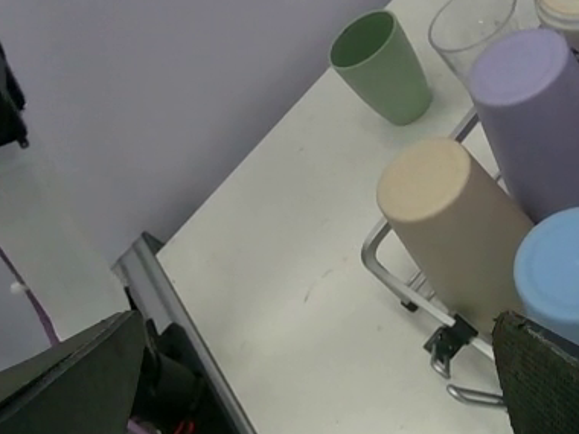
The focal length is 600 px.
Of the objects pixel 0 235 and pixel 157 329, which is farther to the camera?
pixel 157 329

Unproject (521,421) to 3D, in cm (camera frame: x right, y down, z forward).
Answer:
(5.0, 4.3, 12.4)

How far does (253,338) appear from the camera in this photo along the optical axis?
60.7cm

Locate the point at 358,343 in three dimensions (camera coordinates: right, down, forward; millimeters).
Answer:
(61, 112, 524)

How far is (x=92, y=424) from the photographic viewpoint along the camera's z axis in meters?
0.12

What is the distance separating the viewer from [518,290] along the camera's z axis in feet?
0.88

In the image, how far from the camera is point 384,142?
64.6 centimetres

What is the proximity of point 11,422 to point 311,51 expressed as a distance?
782 mm

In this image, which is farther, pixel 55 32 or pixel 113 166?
pixel 113 166

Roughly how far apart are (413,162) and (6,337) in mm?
673

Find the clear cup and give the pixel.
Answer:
(476, 25)

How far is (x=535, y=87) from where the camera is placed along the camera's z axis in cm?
32.7

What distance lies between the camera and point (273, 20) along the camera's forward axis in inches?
30.75

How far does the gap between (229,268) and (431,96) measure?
296 millimetres

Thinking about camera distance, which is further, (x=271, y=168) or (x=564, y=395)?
(x=271, y=168)

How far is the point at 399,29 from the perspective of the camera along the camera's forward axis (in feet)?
1.88

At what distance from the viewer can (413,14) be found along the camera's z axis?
73.9 cm

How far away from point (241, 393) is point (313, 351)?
87mm
